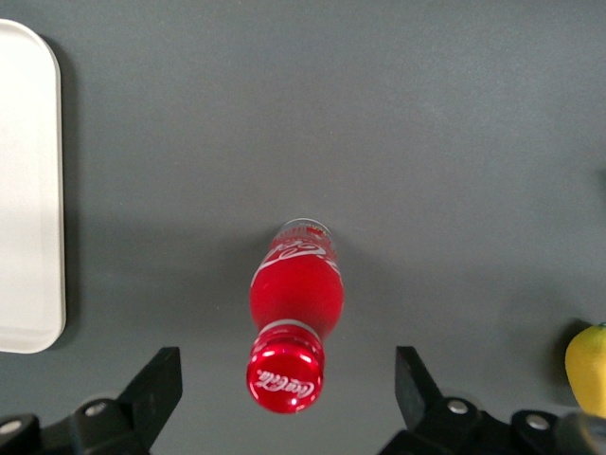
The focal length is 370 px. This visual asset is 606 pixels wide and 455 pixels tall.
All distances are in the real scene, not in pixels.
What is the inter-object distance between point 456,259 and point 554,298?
9.6cm

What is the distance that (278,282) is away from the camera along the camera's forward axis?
0.18 meters

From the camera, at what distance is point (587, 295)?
1.037ft

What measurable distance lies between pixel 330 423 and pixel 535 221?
0.841 ft

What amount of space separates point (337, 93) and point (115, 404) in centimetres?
25.2

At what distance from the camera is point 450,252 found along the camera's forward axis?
30.9 cm

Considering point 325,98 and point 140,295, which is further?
point 140,295

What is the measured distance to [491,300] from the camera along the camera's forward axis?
0.32 metres

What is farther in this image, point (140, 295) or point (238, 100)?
point (140, 295)

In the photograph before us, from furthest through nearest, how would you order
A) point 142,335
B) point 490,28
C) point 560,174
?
point 142,335 → point 560,174 → point 490,28

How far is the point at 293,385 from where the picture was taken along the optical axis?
0.407 ft

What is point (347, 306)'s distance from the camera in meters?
0.32

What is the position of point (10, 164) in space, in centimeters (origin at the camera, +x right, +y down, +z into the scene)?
(-24.1, -5.1, 29.3)

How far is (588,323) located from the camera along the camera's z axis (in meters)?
0.32

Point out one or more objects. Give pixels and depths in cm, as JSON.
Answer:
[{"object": "bottle", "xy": [294, 296], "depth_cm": 16.7}]

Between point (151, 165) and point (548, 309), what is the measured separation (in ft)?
1.19

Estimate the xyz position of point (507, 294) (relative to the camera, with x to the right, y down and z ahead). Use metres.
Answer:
(0.175, 0.058, 0.316)

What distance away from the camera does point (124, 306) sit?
319mm
